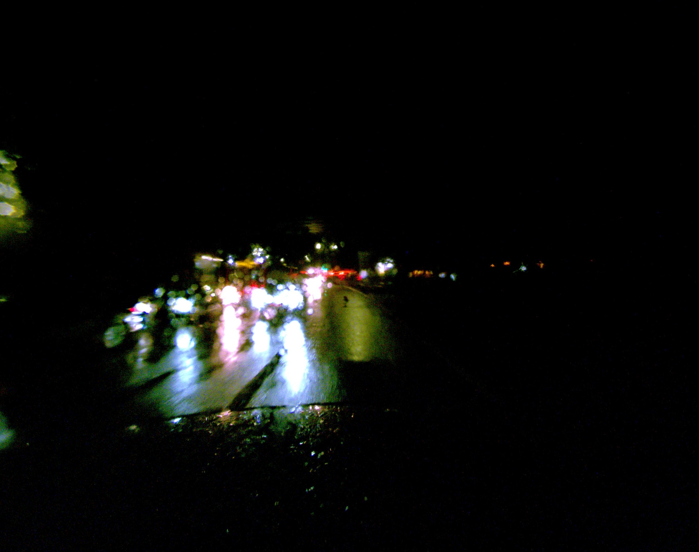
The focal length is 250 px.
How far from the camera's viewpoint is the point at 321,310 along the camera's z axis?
489 inches

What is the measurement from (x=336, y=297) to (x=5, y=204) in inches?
618

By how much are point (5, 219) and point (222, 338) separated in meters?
8.89

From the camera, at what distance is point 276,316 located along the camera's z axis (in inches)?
404

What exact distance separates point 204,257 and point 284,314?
12.2 metres

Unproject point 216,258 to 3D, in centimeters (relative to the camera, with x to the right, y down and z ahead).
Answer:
(-1180, -176, 2154)

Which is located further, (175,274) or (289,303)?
(175,274)

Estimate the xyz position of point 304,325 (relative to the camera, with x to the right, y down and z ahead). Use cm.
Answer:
(-165, 165, 868)

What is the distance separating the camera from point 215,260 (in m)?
21.2

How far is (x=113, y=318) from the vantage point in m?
5.92

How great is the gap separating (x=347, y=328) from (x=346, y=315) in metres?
2.44

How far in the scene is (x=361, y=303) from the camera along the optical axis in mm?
14769

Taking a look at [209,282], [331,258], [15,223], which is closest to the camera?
[15,223]

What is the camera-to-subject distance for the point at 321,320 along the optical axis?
9608mm

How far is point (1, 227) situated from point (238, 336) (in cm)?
909

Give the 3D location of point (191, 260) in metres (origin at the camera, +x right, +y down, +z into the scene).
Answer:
(-11.68, -1.36, 18.02)

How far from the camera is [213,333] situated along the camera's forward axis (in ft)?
26.2

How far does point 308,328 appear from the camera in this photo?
8.20 m

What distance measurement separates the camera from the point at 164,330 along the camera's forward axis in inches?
341

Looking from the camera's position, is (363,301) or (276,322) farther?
(363,301)

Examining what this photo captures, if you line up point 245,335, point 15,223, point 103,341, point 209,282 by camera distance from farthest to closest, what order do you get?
point 209,282 → point 15,223 → point 245,335 → point 103,341

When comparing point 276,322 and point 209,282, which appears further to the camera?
point 209,282

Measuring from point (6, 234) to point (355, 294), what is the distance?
1892 centimetres
